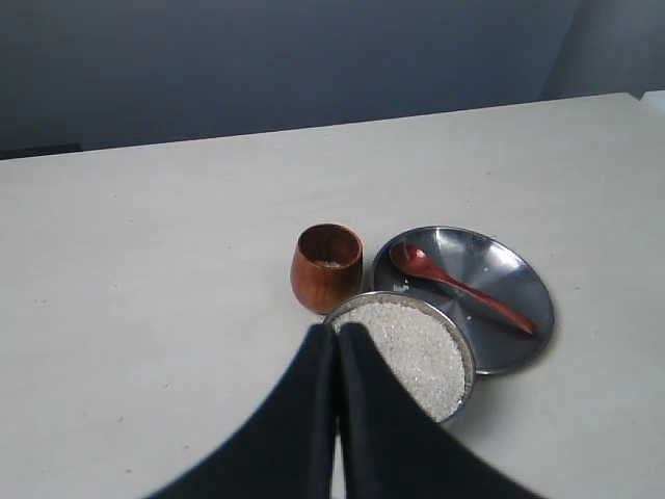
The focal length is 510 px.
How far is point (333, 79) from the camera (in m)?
1.092
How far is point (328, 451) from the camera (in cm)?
7.1
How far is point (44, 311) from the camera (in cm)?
51.5
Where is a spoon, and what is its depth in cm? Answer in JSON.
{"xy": [499, 308], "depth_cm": 56.1}
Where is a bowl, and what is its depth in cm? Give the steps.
Pixel: (464, 357)
Edge pixels: (359, 295), (468, 393)
Size in the image = sqrt((468 - 359)**2 + (393 - 295)**2) = 147 px
Real size ~ 12.7 cm
Distance = focal length * real size / size in the image = 510 * 12.7 / 147 = 44.1 cm
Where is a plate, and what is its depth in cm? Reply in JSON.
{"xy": [520, 333], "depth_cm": 54.8}
